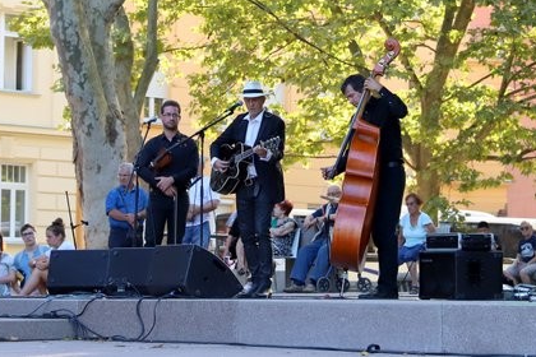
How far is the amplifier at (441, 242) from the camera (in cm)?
1304.7
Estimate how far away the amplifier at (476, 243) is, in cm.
1296.9
